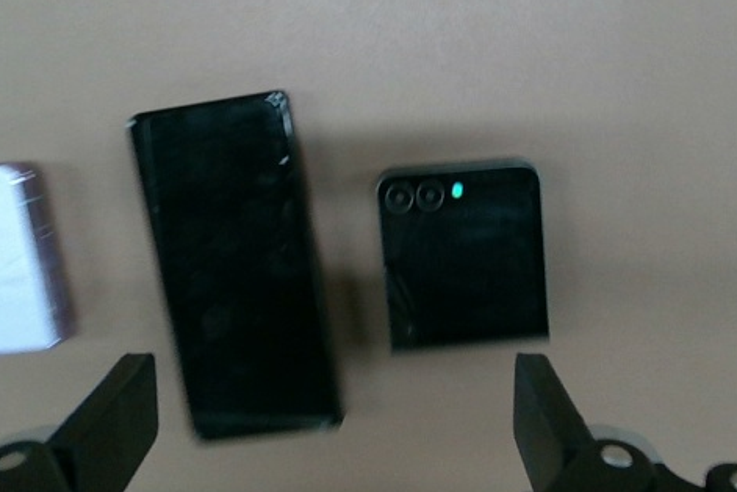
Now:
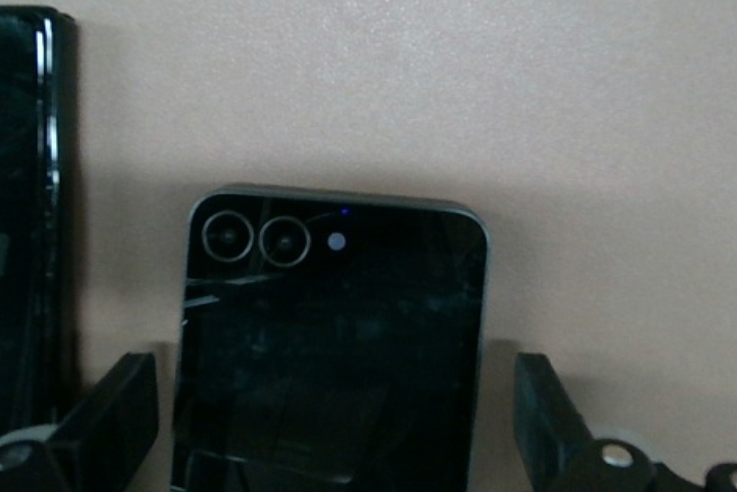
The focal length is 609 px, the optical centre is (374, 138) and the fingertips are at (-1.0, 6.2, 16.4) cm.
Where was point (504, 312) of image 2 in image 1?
[555, 227]
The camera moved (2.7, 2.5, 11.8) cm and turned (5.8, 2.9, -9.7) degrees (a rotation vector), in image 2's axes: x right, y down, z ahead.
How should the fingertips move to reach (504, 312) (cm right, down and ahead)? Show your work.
Same point in image 1: (555, 227)
Lens distortion: small
Without the rotation = (555, 227) rotated by (-5.8, -2.9, 9.7) degrees = (503, 316)
Shift in y = 316 − 312 = 4 px, too small to triangulate
Depth ≈ 15.8 cm
Right of the camera = (x − centre x) × depth / focal length = (504 − 374) × 15.8 / 609 = 3.4 cm
Down from the camera = (y − centre y) × depth / focal length = (312 − 138) × 15.8 / 609 = 4.5 cm
From the fingertips = (right, down, depth) − fingertips = (3.4, 4.5, 15.8) − (-1.0, 6.2, 16.4) = (4.4, -1.7, -0.6) cm
Between the fingers? maybe
